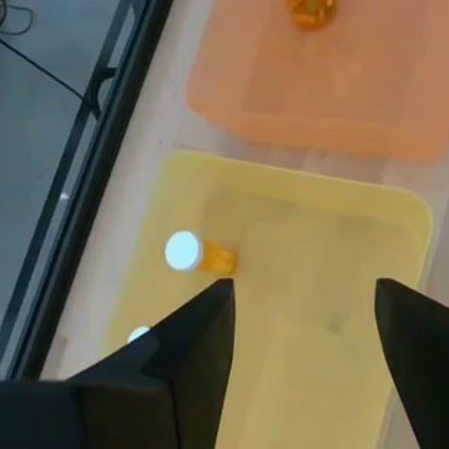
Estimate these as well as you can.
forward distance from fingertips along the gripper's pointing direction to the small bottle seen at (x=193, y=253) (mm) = 144
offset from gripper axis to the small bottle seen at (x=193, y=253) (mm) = left: 60, down: 50
